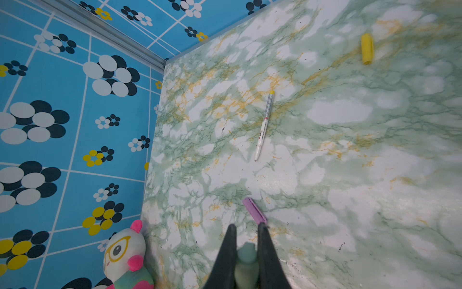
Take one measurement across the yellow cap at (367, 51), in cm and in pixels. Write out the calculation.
Actual span ~ 4.4 cm
Edge pixels: (366, 33), (368, 64)
Span in the image = sqrt((368 - 366)**2 + (64 - 33)**2) = 31 px
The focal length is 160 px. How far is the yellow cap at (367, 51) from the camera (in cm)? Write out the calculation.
Depth = focal length * actual span / span in the image = 160 * 4.4 / 31 = 22.7 cm
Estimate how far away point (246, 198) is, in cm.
29.6
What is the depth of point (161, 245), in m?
0.427
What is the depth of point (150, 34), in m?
0.515
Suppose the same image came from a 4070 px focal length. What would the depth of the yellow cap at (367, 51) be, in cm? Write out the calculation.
Depth = focal length * actual span / span in the image = 4070 * 4.4 / 31 = 577.7 cm
